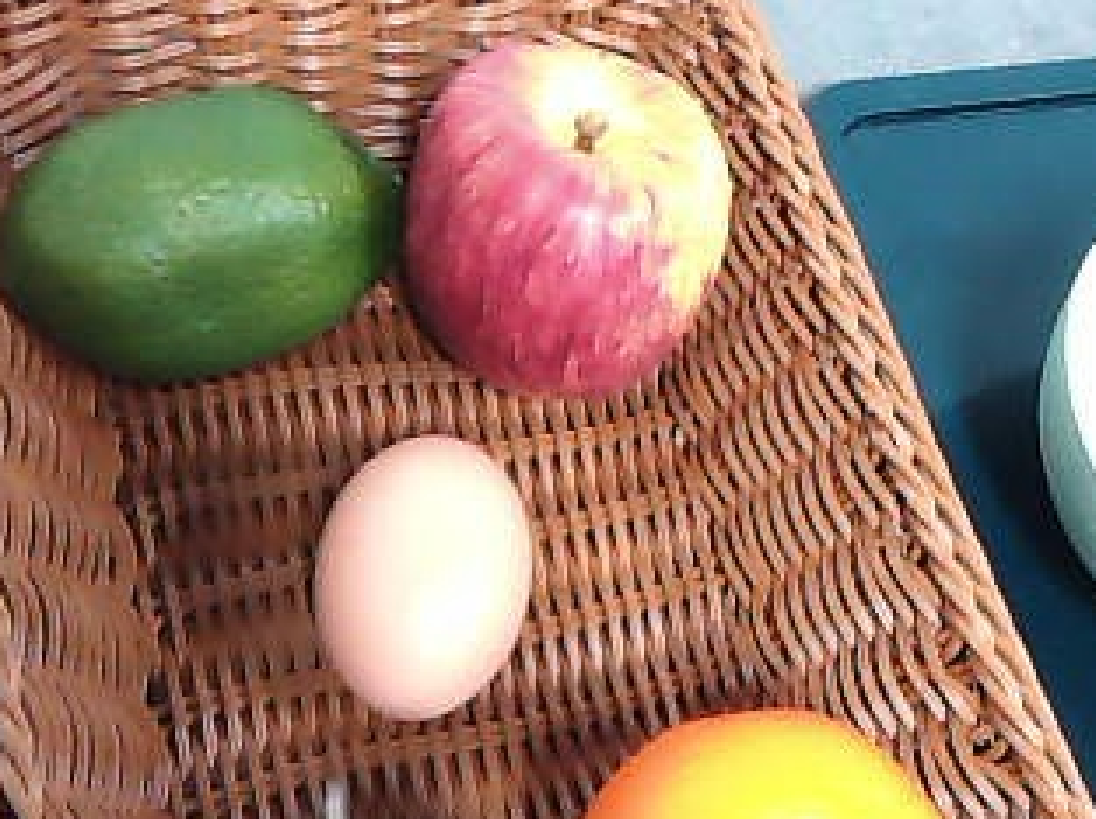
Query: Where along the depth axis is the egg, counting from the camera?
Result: The depth is 31.3 cm.
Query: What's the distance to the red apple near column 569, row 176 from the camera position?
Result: That's 32.2 cm.
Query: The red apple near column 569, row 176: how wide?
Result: That'd be about 6.7 cm.
